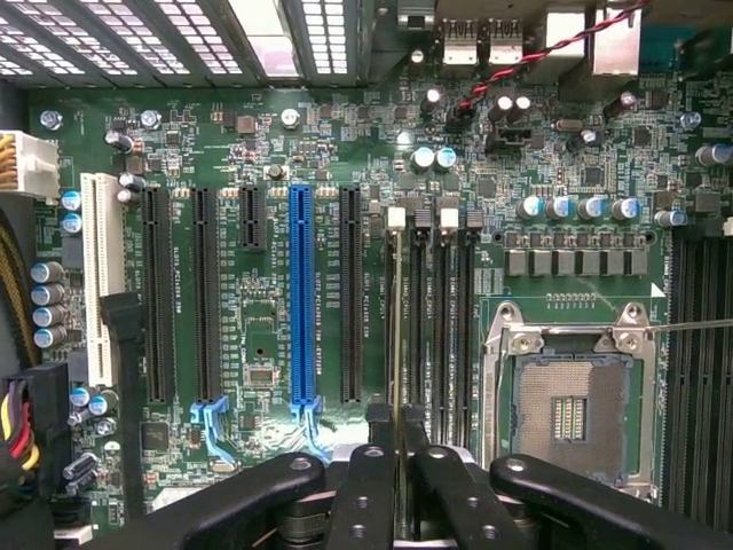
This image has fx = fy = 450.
Could you estimate how far the motherboard at (275, 149) is from the camera? -> 19.1 cm
What's the depth of the empty processor socket at (569, 413) in this frame? -> 19.7 cm
what is distance of point (604, 160) to the camera -> 19.3 cm
depth of point (64, 432) -> 19.1 cm
